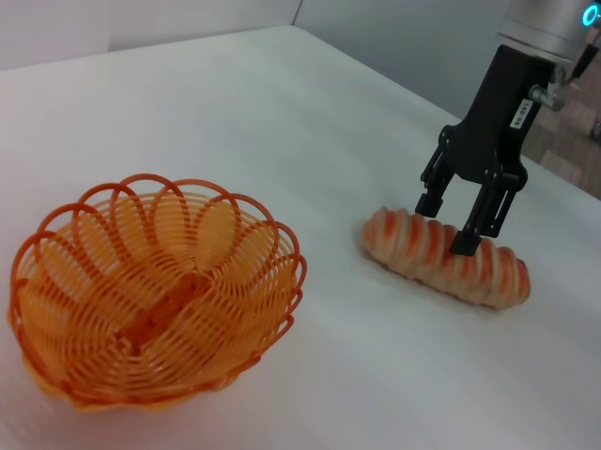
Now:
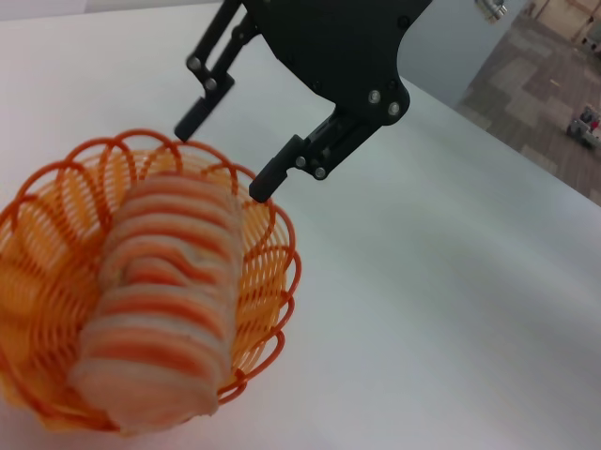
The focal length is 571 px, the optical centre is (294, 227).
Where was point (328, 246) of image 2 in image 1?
[338, 265]
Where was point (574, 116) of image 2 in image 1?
[596, 119]
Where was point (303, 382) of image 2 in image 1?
[315, 398]
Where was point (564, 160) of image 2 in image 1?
[588, 164]
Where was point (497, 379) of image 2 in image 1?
[509, 390]
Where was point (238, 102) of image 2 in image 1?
[250, 129]
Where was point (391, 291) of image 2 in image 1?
[401, 306]
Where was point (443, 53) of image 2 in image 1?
[452, 68]
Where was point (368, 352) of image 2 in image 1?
[379, 368]
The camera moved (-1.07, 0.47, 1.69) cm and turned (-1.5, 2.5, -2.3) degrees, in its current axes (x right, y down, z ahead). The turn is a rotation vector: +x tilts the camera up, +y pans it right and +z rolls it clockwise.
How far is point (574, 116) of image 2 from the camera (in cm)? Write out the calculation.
In image 1: (596, 119)
Lens distortion: small
Corrected for the turn = (596, 119) rotated by (1.5, -2.5, 2.3) degrees = (570, 118)
Parallax in x = 570 − 574 = -4 px, too small to triangulate
Depth by eye ≈ 366.3 cm
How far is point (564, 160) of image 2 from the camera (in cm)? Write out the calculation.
In image 1: (588, 164)
Lens distortion: small
Corrected for the turn = (588, 164) rotated by (1.5, -2.5, 2.3) degrees = (560, 161)
Parallax in x = 560 − 564 = -4 px, too small to triangulate
Depth by eye ≈ 288.8 cm
